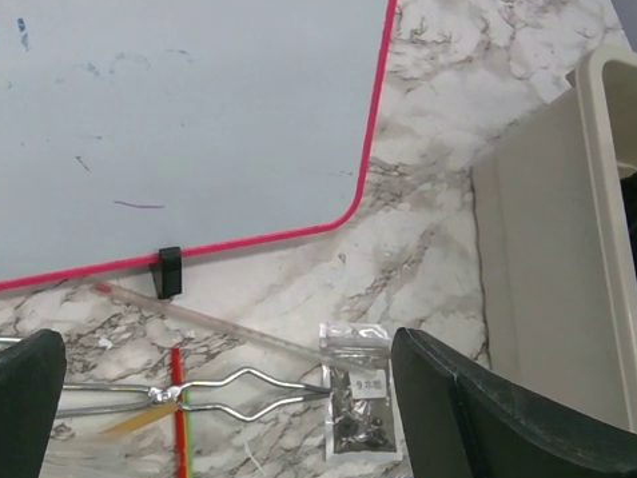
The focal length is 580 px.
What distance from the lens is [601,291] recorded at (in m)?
0.373

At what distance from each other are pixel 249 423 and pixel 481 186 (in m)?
0.284

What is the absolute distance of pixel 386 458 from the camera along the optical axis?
405mm

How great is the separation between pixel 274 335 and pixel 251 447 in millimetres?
77

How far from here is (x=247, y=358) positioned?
38.5cm

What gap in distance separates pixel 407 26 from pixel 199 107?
304 mm

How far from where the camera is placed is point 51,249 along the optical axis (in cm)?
30.8

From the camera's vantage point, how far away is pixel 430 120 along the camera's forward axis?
0.528 m

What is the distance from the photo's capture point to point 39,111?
10.68 inches

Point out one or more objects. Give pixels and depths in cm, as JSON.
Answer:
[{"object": "whiteboard", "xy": [22, 116], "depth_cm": 26.8}, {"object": "red dropper", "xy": [182, 477], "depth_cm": 33.8}, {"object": "bench", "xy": [476, 103], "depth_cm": 56.1}, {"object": "small packet", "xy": [358, 403], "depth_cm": 40.8}]

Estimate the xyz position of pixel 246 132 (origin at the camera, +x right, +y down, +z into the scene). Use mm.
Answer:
(-42, -61, 335)

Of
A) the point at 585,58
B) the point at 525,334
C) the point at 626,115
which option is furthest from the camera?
the point at 626,115

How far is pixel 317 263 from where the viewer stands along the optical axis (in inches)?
16.99

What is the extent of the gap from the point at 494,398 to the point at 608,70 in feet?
1.290

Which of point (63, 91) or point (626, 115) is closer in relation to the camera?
point (63, 91)

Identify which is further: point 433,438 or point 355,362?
point 355,362

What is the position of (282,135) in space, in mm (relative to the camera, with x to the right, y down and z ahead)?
(-22, -61, 348)

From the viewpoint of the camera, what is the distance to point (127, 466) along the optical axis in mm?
330
